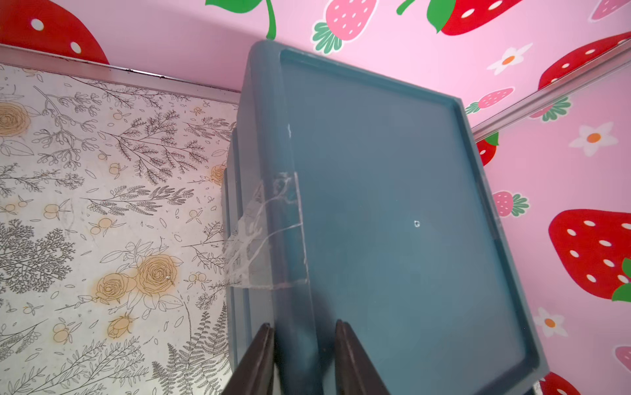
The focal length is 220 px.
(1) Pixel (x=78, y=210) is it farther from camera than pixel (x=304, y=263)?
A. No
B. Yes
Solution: B
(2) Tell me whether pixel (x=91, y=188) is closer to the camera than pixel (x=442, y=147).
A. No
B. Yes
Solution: A
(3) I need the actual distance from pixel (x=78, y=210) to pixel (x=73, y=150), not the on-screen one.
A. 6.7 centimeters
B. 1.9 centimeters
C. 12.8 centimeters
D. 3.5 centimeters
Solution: A
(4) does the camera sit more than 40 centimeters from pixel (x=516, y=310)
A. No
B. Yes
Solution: A
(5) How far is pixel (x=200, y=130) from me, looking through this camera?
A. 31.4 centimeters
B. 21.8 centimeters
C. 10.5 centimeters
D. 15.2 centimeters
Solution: A
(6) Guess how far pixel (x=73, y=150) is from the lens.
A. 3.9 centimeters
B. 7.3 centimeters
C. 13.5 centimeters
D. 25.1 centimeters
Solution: D
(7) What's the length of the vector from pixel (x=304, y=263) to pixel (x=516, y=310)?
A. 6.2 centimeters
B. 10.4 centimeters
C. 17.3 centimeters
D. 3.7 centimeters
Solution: C
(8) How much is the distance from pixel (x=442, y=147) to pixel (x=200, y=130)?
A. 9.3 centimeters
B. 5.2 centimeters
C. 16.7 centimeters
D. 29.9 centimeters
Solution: D
